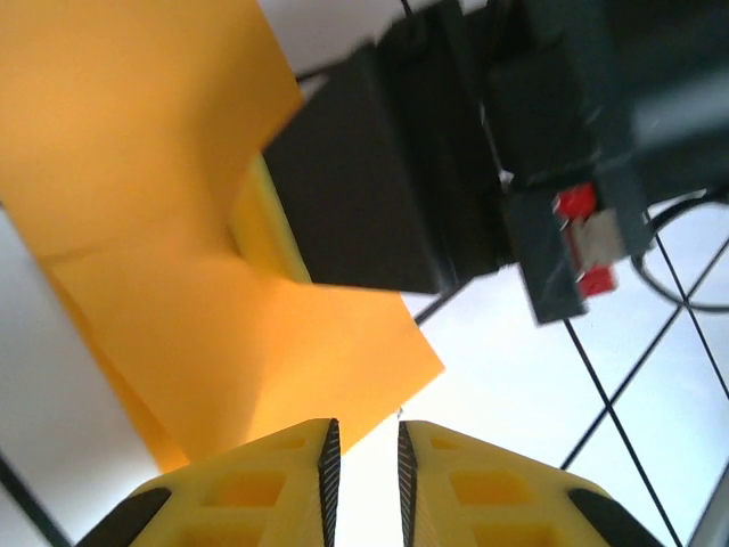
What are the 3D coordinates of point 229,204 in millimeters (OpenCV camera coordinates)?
(-43, -23, 146)

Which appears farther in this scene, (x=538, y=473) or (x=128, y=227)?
(x=128, y=227)

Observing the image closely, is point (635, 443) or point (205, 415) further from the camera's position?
point (635, 443)

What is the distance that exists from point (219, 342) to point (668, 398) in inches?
9.84

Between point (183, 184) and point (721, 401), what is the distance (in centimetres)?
33.2

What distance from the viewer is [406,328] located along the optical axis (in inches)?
6.80

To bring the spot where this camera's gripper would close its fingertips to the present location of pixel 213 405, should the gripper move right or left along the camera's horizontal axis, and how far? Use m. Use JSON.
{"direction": "left", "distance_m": 0.047}

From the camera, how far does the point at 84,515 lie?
0.118 meters

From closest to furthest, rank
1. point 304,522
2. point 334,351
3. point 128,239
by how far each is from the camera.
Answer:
point 304,522 → point 128,239 → point 334,351

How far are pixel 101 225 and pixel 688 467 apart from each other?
0.315m

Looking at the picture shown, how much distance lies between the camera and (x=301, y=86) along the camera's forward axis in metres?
0.163

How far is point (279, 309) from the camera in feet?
0.492

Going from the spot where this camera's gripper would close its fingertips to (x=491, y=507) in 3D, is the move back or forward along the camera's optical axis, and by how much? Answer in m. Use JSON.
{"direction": "back", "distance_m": 0.035}

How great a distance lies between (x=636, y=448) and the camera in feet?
0.767

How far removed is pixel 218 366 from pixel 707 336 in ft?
0.982

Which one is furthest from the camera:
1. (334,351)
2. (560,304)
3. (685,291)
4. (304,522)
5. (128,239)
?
(685,291)

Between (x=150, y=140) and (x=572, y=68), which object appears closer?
(x=572, y=68)

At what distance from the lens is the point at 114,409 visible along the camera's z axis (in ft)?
0.407

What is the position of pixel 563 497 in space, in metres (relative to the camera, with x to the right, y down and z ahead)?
(0.027, 0.030, 0.061)

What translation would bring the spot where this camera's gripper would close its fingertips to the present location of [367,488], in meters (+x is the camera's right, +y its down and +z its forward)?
(0.000, 0.040, 0.064)

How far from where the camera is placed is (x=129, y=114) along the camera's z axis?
0.440ft

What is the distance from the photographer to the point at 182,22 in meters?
0.145

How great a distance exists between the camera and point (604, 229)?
76 mm

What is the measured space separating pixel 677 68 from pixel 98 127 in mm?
143

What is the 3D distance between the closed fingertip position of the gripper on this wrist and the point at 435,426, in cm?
1.7

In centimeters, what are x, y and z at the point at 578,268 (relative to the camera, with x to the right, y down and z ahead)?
(3.8, -0.1, 7.9)
